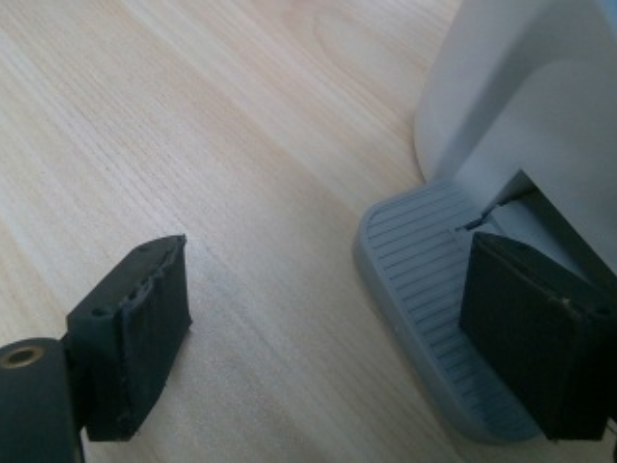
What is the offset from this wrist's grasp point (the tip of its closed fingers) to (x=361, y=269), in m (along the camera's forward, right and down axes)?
(0.012, 0.013, 0.005)

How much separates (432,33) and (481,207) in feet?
0.35

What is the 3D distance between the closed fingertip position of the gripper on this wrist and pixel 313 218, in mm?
23

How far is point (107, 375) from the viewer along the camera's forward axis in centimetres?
6.1

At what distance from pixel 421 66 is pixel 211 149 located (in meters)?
0.10

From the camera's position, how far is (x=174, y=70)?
6.11 inches

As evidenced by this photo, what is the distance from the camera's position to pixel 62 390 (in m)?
0.05

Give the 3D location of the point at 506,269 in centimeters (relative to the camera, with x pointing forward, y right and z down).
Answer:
(8.0, 3.7, 0.7)

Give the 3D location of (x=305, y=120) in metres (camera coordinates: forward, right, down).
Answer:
(0.154, -0.001, -0.041)

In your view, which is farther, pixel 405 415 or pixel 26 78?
pixel 26 78

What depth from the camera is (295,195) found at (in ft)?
0.45

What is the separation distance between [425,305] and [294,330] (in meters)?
0.04

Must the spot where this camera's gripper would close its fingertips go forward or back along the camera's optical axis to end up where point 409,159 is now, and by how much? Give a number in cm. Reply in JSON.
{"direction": "forward", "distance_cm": 4.1}

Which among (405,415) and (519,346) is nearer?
(519,346)

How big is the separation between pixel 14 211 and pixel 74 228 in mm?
18

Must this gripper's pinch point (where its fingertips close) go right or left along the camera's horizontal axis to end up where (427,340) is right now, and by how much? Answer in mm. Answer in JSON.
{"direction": "right", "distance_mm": 28}

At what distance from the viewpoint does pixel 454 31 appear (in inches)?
4.81

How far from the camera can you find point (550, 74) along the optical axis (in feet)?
0.31

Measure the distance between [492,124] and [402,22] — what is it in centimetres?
11.0

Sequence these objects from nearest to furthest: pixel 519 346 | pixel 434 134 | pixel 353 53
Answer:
pixel 519 346
pixel 434 134
pixel 353 53

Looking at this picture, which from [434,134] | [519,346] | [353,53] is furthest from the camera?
[353,53]

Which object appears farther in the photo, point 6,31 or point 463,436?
point 6,31

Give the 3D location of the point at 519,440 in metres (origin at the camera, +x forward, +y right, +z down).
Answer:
(0.085, 0.042, 0.042)

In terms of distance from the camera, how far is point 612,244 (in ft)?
0.32

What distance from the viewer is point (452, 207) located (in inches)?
5.17

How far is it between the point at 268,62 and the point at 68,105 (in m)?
0.08

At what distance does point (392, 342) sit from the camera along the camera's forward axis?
11.7cm
